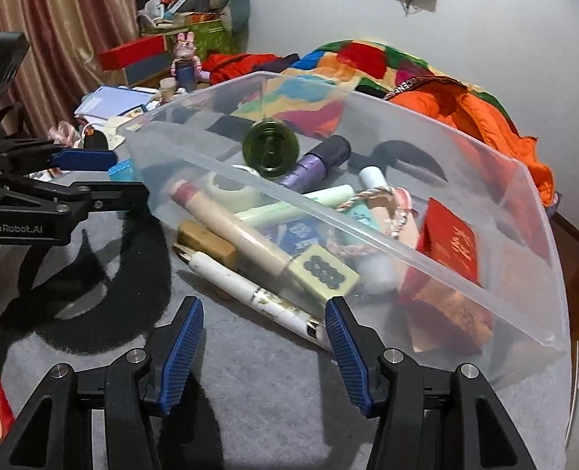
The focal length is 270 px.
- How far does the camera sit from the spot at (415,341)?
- Approx. 10.8 centimetres
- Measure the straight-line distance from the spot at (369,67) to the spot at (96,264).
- Approx. 79.2 centimetres
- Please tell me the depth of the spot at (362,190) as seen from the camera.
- Approx. 21.0 centimetres
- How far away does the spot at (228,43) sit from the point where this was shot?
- Approx. 143.2 centimetres
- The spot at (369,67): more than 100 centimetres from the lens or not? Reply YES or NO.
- NO
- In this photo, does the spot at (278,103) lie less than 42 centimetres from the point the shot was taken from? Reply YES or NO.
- YES
